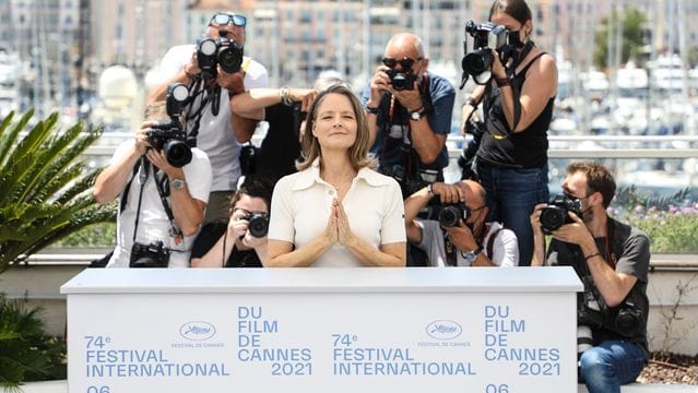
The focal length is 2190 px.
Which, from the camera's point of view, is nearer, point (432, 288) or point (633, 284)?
point (432, 288)

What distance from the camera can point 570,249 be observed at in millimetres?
10114

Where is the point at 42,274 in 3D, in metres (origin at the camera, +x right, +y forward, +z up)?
(-1.71, 12.19, -0.43)

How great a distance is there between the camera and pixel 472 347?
25.2 ft

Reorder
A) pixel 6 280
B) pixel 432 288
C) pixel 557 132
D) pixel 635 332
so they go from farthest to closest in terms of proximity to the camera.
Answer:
pixel 557 132 > pixel 6 280 > pixel 635 332 > pixel 432 288

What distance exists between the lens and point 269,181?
1086cm

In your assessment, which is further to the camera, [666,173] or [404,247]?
[666,173]

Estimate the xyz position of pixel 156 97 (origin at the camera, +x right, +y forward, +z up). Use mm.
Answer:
(-961, 10940, 494)

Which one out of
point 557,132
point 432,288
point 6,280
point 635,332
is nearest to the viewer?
point 432,288

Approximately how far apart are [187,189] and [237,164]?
890mm

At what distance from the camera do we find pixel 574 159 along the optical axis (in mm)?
12647

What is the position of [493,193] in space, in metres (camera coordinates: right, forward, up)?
(0.72, 10.95, 0.01)

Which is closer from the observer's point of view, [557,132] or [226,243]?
[226,243]

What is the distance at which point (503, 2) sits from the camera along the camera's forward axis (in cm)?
1079

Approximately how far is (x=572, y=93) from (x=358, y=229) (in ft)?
235

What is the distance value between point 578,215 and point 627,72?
2598 inches

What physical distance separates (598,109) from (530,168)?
68.6 m

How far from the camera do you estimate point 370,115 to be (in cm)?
1095

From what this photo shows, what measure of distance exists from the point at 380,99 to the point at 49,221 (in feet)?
6.10

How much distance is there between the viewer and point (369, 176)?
8.90 metres

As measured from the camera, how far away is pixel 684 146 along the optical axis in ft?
43.7

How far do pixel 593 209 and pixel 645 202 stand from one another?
7.75ft

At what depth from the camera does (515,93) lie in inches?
418
